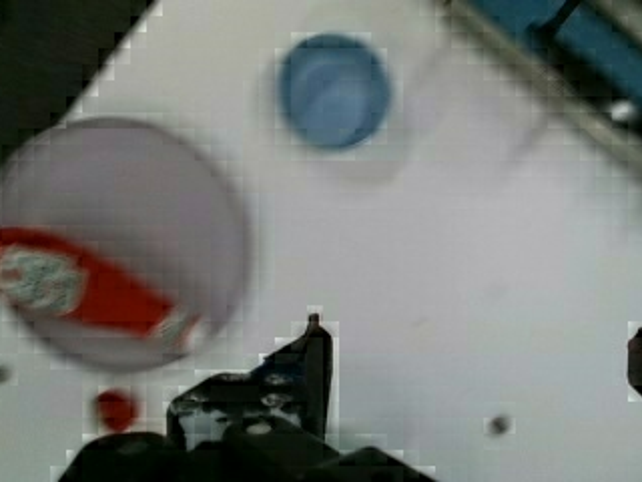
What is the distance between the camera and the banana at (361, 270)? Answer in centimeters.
banana not found
Quick check: how far is point (247, 183) from point (350, 225)? Answer in centimeters.
10.6cm
Report the depth value at point (398, 340). Answer in centimeters.
59.6cm
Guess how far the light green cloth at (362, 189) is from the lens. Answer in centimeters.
not in frame
